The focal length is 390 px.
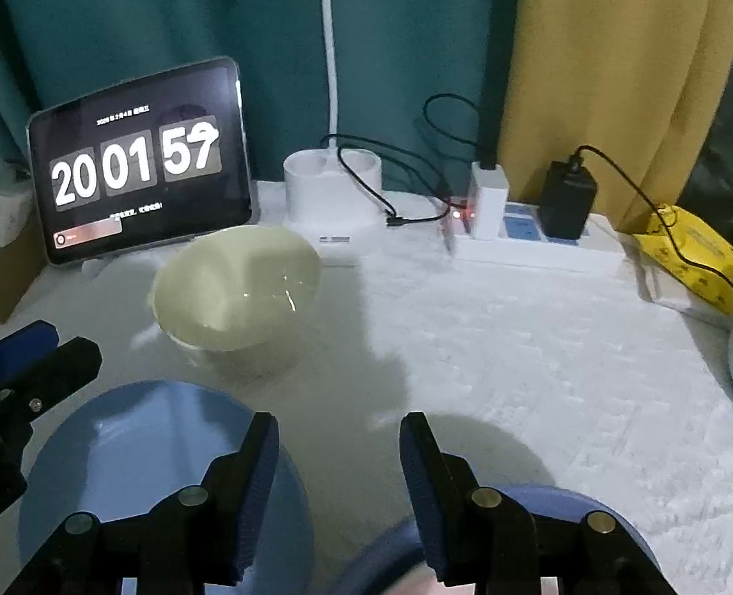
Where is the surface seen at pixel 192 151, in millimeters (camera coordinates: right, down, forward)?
(-165, -144, 335)

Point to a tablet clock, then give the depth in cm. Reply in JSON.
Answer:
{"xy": [140, 164], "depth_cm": 32.6}

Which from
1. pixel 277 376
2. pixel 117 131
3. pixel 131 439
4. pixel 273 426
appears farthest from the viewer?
pixel 117 131

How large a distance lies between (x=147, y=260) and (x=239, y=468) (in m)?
0.34

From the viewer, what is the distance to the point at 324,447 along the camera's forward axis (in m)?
0.24

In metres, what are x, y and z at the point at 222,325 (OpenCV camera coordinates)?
(-0.117, 0.022, 0.304)

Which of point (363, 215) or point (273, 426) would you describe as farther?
point (363, 215)

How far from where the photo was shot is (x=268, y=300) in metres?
0.32

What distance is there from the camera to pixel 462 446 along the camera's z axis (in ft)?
0.79

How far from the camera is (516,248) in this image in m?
0.34

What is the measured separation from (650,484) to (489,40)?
1.316 feet

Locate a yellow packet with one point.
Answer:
(689, 247)

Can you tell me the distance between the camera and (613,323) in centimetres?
30.8

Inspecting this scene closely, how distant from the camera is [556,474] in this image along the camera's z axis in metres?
0.22

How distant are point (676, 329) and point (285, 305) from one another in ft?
1.23

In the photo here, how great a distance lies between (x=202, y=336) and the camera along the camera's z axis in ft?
0.93

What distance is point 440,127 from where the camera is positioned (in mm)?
362

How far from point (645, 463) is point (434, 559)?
252mm

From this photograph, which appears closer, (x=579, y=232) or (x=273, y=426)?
(x=273, y=426)
